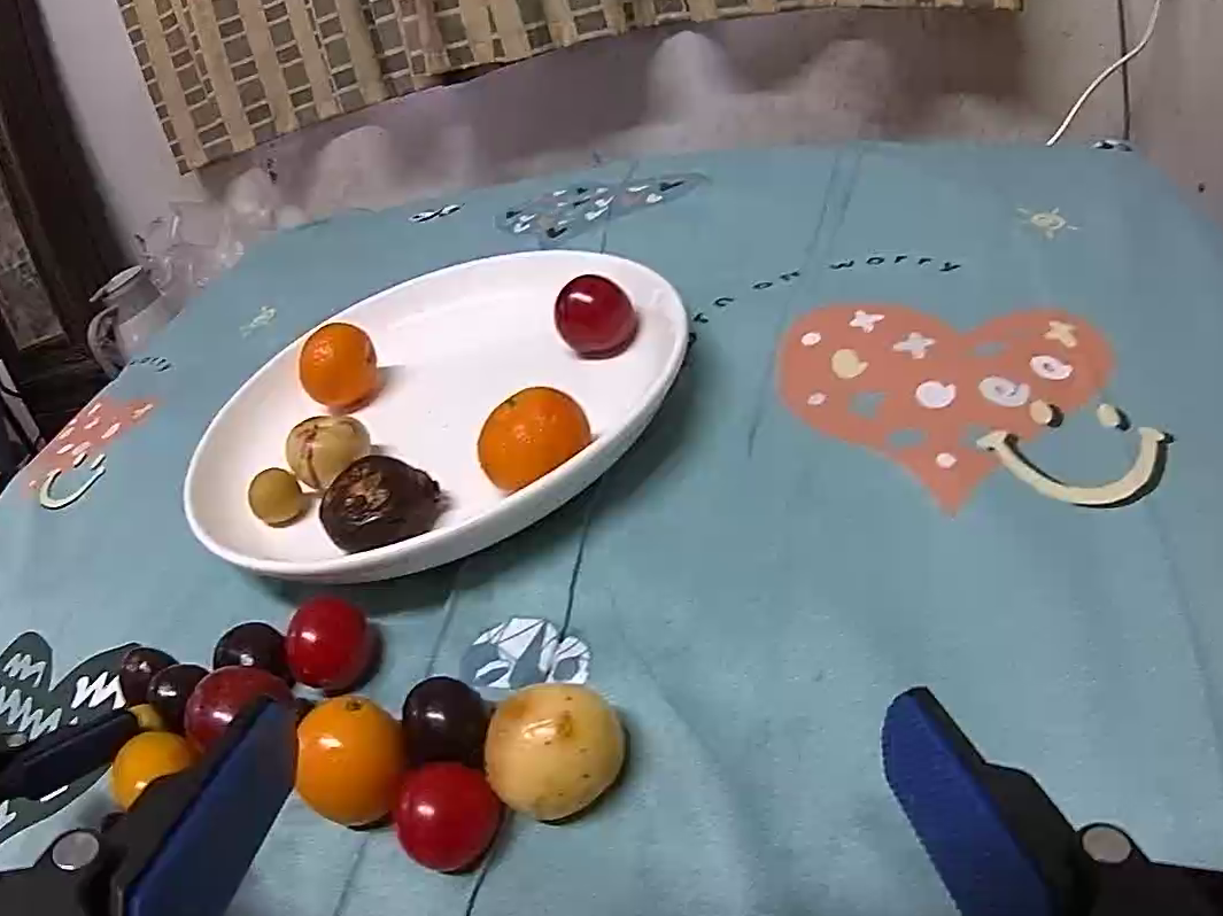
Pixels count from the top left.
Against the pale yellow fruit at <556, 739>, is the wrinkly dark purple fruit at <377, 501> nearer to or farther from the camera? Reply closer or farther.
farther
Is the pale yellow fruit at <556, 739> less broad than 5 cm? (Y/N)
Y.
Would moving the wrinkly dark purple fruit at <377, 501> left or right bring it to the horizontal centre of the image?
right
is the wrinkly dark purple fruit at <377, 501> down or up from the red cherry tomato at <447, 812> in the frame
up
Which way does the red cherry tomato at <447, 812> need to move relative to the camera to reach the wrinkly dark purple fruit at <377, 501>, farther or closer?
farther
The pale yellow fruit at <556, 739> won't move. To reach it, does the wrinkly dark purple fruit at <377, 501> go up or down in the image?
down
